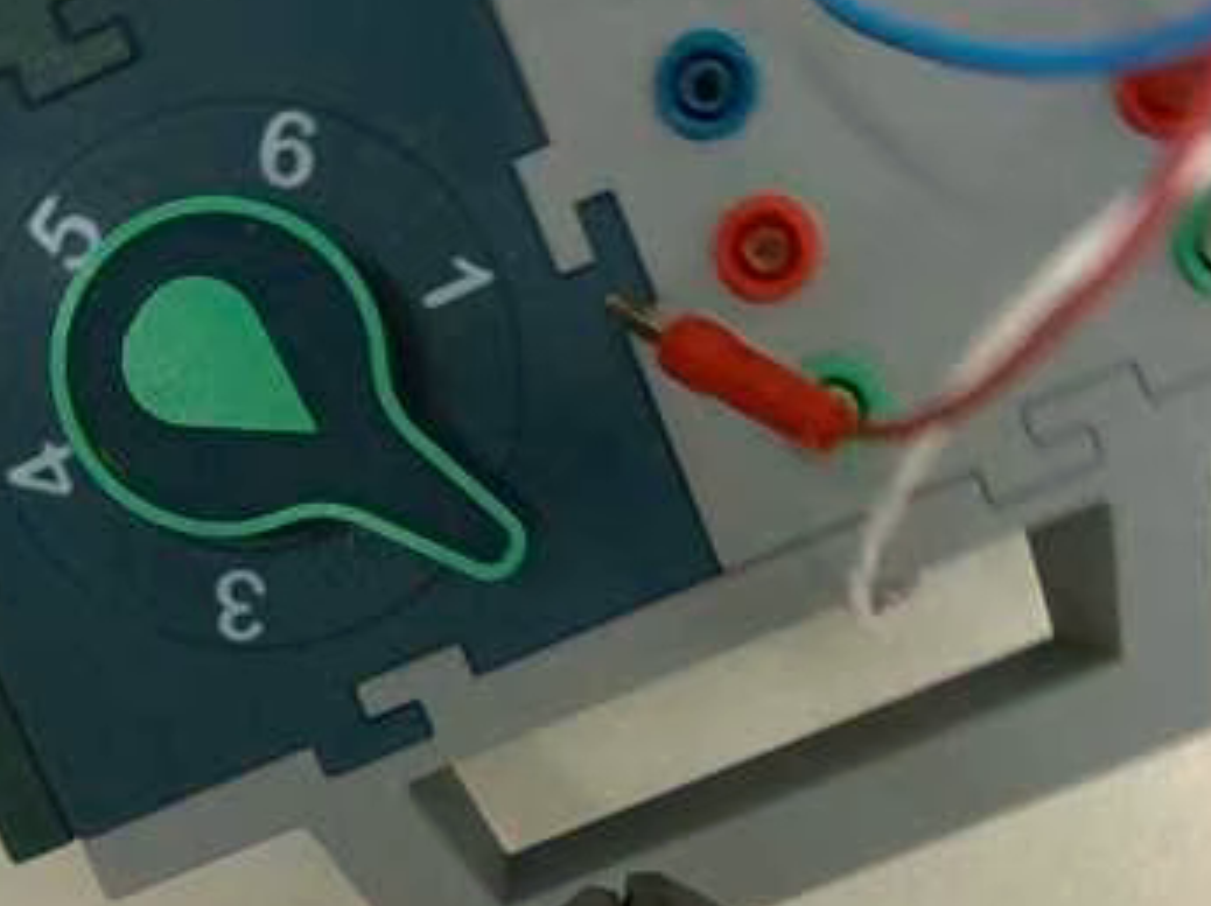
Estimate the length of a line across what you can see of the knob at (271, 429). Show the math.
Actual span: about 3.7 cm
Edge pixels: (139, 516), (391, 352)
Span in the image = sqrt((391 - 139)^2 + (516 - 352)^2) = 301 px
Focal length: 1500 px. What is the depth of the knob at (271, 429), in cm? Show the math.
Distance = focal length * actual span / span in the image = 1500 * 3.7 / 301 = 18.4 cm
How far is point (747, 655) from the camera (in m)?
0.294
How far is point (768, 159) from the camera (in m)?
0.196
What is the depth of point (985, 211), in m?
0.196
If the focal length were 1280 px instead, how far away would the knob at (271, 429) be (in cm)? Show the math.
Distance = focal length * actual span / span in the image = 1280 * 3.7 / 301 = 15.7 cm
